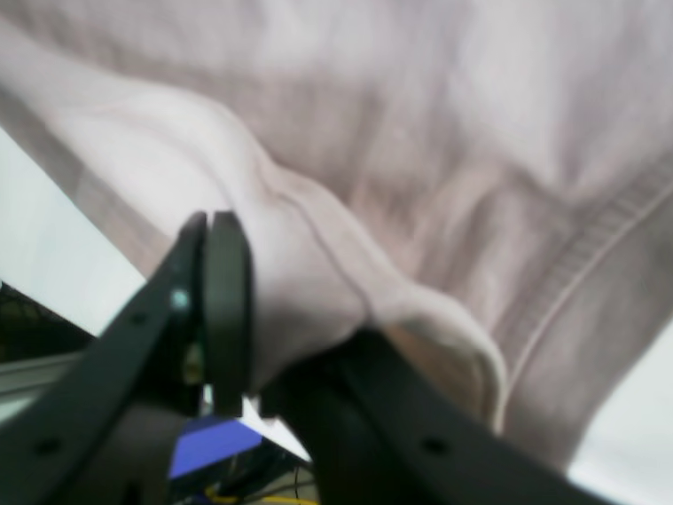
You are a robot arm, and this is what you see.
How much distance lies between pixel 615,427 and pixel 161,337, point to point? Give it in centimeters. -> 14
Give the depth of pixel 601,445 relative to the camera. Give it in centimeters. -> 16
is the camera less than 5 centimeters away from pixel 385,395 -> nope
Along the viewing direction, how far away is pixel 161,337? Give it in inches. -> 3
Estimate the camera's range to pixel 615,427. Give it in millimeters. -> 159
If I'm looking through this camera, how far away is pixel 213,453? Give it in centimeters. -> 42
